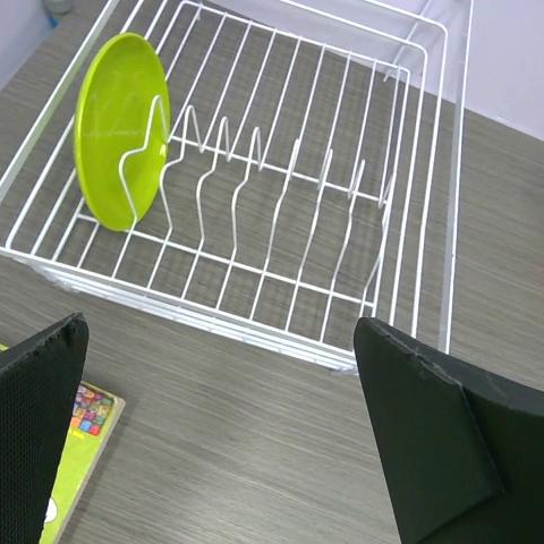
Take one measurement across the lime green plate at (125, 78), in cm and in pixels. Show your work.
True size ≈ 14.1 cm
Opposite edges: (111, 228), (131, 33)
Size in pixels = √((131 − 111)² + (228 − 33)²) = 196 px
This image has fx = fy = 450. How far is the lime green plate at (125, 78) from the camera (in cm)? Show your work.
Depth = focal length × true size / size in pixels = 450 × 14.1 / 196 = 32.4 cm
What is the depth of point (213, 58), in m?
0.495
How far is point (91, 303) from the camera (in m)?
0.374
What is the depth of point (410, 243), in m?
0.443
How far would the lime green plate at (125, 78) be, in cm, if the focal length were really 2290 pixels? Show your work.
Depth = focal length × true size / size in pixels = 2290 × 14.1 / 196 = 164.7 cm
